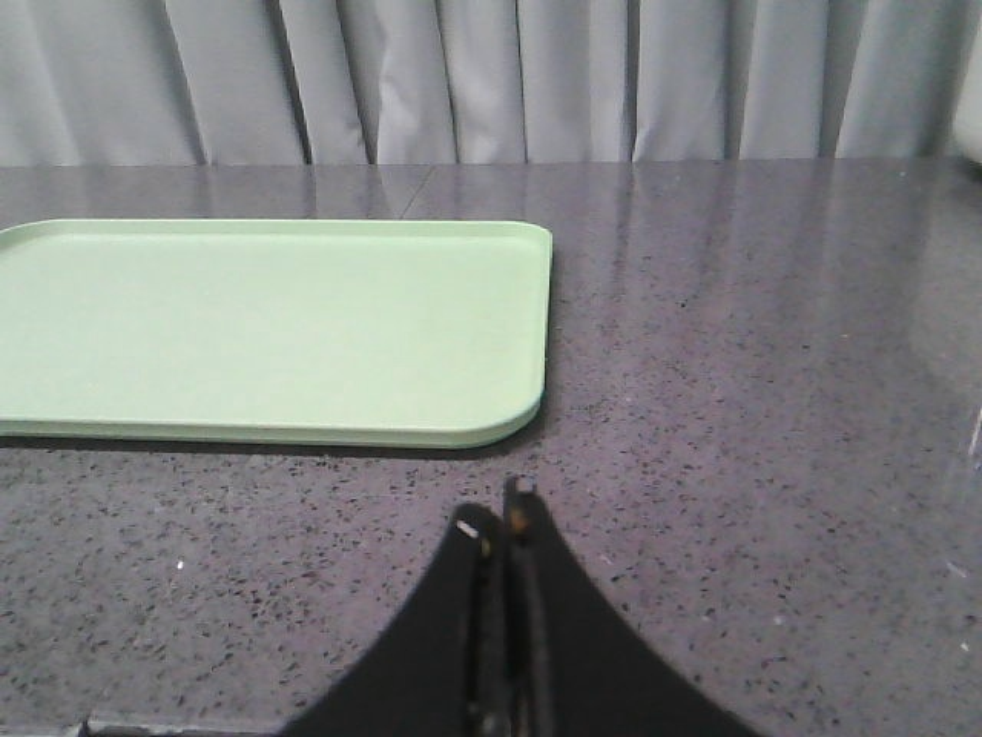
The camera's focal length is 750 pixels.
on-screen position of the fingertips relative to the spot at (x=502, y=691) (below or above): above
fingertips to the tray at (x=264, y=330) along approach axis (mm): 268
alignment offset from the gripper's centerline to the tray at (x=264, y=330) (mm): left by 118, down by 56
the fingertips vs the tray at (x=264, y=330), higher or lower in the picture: lower
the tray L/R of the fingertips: left
